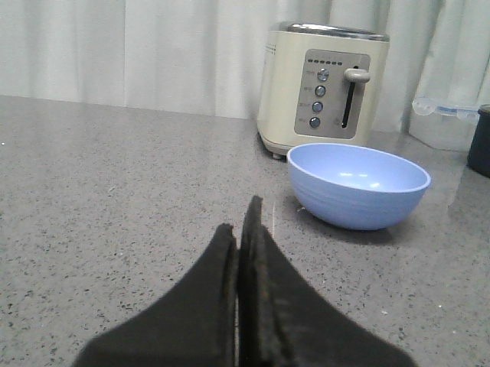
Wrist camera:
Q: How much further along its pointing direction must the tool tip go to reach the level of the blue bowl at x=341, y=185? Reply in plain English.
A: Around 0.187 meters forward.
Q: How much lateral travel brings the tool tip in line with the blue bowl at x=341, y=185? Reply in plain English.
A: 0.082 meters right.
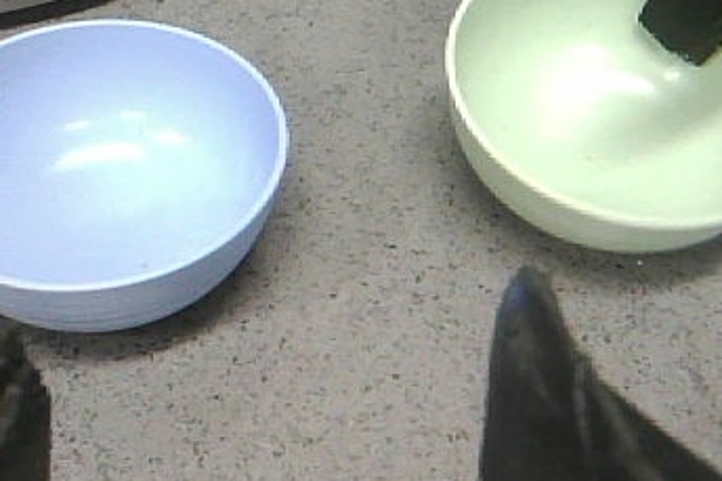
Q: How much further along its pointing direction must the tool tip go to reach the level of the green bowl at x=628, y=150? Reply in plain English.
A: Around 0.305 meters forward.
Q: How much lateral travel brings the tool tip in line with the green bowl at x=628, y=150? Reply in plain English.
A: 0.145 meters right.
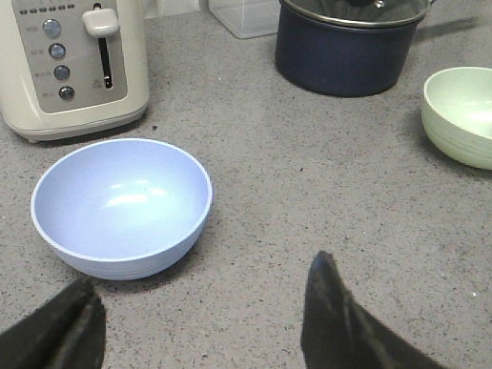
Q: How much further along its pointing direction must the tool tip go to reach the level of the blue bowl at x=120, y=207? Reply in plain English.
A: Around 0.281 meters forward.
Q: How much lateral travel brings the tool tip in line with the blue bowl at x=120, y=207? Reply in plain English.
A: 0.075 meters left.
